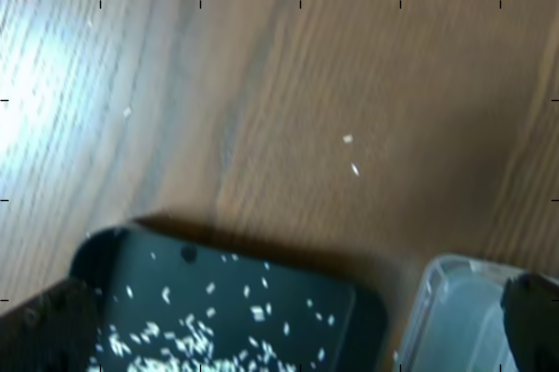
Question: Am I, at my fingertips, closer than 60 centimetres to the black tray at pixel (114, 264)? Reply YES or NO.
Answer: YES

